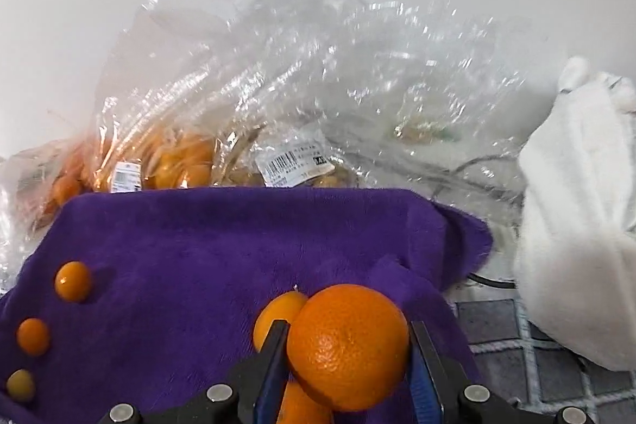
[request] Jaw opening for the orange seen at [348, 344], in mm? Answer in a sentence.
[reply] The estimated width of the orange seen at [348, 344] is 39 millimeters.
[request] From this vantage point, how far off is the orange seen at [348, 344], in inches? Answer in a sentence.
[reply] The camera sees the orange seen at [348, 344] at a depth of 3.7 inches.
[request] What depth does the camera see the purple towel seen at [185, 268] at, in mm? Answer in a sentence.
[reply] The purple towel seen at [185, 268] appears at a camera distance of 223 millimeters.
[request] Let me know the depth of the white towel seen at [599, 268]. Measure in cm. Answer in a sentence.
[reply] In this image, the depth of the white towel seen at [599, 268] is roughly 13.2 centimeters.
